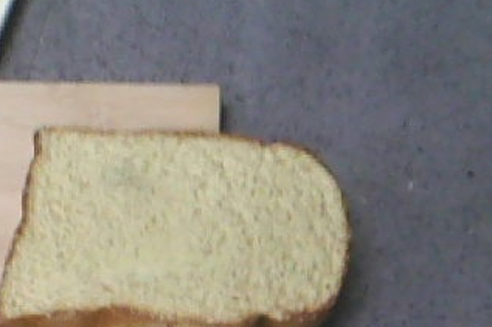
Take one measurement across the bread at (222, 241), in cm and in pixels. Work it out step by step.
Real span ≈ 13.9 cm
Edges: (15, 237), (348, 245)
Span in pixels = √((348 − 15)² + (245 − 237)²) = 333 px
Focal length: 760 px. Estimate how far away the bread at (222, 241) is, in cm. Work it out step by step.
Distance from the camera = focal length × real span ÷ span in pixels = 760 × 13.9 ÷ 333 = 31.7 cm
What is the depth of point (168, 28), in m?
0.477
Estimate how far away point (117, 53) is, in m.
0.461
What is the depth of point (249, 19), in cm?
48.0
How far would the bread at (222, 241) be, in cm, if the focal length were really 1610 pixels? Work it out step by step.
Distance from the camera = focal length × real span ÷ span in pixels = 1610 × 13.9 ÷ 333 = 67.2 cm
